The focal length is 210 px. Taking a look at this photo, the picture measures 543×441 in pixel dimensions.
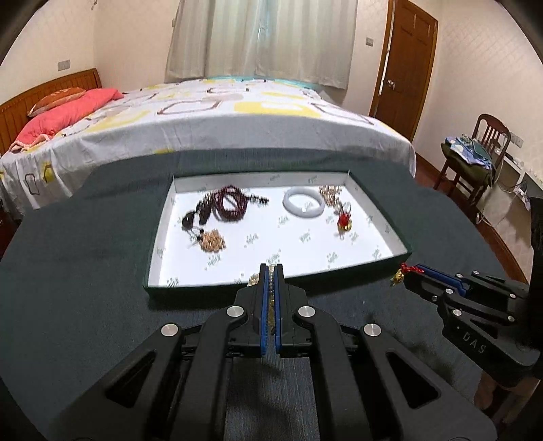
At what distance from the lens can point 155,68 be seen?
1.34m

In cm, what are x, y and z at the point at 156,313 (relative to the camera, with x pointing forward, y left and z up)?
(18.4, 12.3, -10.2)

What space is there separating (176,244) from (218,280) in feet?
0.27

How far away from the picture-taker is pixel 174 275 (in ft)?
0.73

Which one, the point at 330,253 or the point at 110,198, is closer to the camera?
the point at 330,253

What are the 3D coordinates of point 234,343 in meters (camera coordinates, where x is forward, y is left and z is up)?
(0.066, 0.014, -0.045)

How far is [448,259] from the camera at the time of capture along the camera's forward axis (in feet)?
0.91

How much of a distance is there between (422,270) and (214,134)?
0.55 metres

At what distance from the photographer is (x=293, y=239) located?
0.938ft

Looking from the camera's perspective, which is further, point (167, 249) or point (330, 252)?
point (330, 252)

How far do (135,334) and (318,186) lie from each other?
37.7cm

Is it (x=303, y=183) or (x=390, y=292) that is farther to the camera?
(x=303, y=183)

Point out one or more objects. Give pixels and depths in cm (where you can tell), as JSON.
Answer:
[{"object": "white bangle", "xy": [303, 206]}, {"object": "wooden chair", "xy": [482, 177]}, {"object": "green tray", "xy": [190, 289], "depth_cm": 18.2}, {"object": "red charm", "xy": [344, 221], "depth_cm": 30.6}, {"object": "bed", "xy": [221, 115], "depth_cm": 50.9}, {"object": "door", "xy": [403, 68], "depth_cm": 150.7}]

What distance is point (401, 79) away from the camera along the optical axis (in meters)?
1.60

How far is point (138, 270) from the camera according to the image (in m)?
0.22

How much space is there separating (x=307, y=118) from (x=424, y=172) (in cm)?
228.6

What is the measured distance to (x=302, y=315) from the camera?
76mm

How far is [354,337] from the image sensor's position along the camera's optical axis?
2.70 inches
